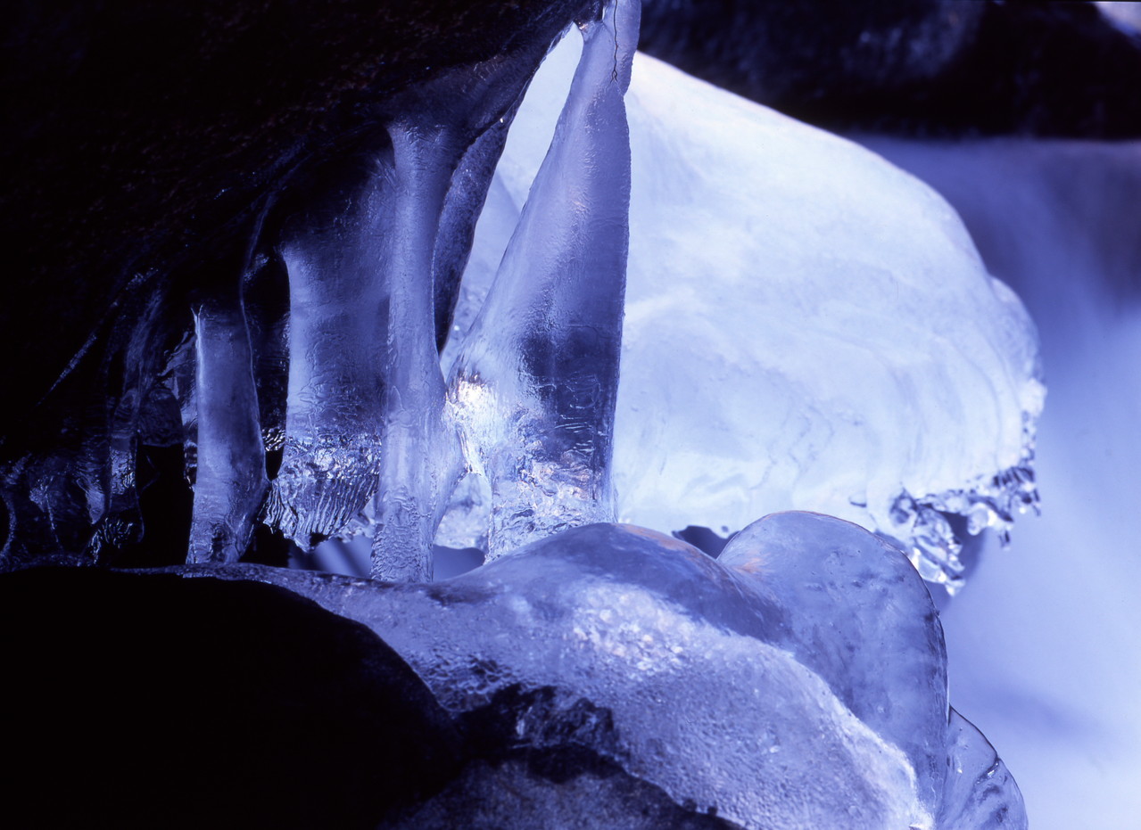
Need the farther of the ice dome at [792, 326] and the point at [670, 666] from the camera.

ice dome at [792, 326]

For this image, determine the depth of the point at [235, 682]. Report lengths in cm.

45.5

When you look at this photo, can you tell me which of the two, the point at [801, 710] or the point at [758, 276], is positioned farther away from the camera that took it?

point at [758, 276]

